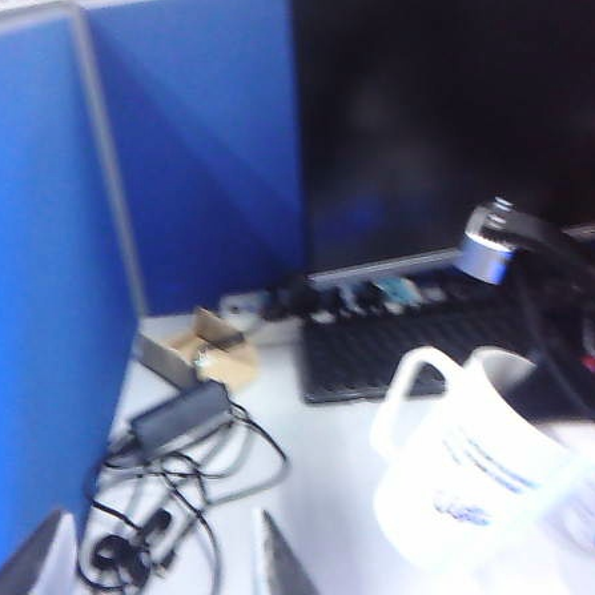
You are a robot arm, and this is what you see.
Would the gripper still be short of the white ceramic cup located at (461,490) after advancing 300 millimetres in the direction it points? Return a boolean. False
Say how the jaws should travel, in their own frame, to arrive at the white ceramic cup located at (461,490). Right: 13.9 centimetres, then down: 18.2 centimetres, then forward: 16.9 centimetres
